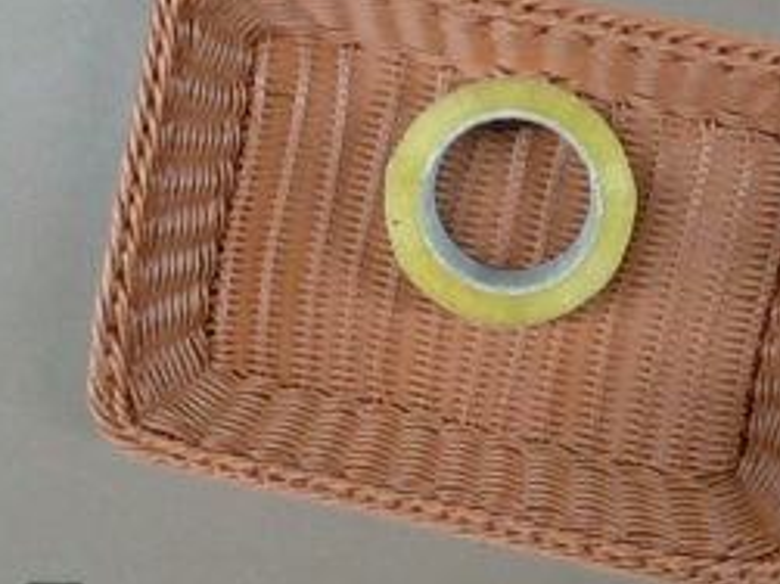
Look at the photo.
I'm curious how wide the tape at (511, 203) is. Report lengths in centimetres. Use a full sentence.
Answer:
Measured across, the tape at (511, 203) comes to 11.3 cm.
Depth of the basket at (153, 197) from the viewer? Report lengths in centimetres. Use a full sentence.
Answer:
The basket at (153, 197) appears at a camera distance of 55.6 cm.
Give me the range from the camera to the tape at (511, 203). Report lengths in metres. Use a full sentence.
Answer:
The estimated depth of the tape at (511, 203) from the camera is 0.597 m.
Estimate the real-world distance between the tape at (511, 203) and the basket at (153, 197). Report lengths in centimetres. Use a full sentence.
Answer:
The segment joining the tape at (511, 203) and the basket at (153, 197) has a length of 17.0 cm.
